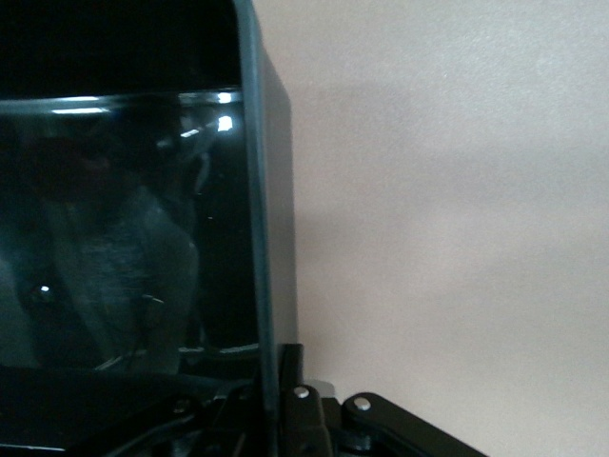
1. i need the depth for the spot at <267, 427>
4.4in.
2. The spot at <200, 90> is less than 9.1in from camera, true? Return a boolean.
True
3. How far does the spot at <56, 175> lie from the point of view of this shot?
7.6in.
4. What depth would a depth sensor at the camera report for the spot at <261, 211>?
3.5in.
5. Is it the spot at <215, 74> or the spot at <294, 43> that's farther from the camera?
The spot at <294, 43>.
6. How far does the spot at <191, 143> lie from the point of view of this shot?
7.2in.
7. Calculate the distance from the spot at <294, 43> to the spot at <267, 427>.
7.0in.
